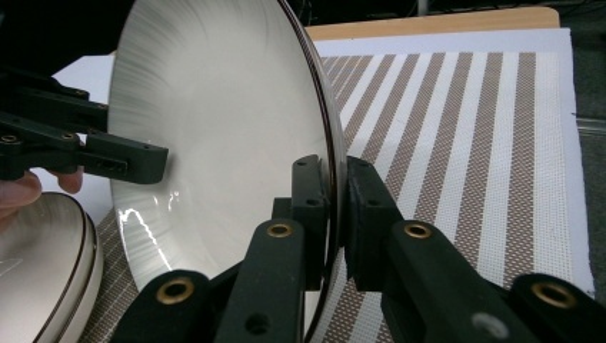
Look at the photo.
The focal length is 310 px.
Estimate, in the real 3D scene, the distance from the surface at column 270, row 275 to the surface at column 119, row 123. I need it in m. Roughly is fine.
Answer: A straight line from the surface at column 270, row 275 to the surface at column 119, row 123 would be 0.18 metres long.
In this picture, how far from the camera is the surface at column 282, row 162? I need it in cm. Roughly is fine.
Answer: Along the camera's viewing axis, the surface at column 282, row 162 is 14 centimetres out.
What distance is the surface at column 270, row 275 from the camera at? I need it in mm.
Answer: The distance between the lens and the surface at column 270, row 275 is 57 millimetres.
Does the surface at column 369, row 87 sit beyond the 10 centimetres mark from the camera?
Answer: Yes
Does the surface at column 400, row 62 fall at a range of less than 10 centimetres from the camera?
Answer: No
